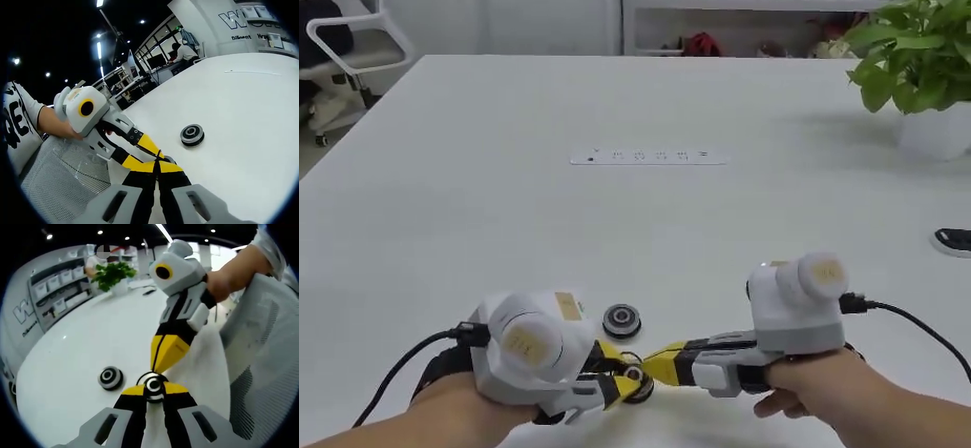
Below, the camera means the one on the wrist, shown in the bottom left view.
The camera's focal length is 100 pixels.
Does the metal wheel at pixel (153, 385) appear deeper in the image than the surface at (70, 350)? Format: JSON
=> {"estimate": false}
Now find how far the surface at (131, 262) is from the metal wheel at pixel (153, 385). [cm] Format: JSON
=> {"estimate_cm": 474.1}
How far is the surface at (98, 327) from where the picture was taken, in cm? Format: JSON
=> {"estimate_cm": 32.0}
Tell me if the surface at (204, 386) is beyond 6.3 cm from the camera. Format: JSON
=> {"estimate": true}
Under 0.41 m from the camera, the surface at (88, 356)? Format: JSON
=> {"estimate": true}
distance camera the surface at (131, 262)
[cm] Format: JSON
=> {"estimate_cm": 331.2}
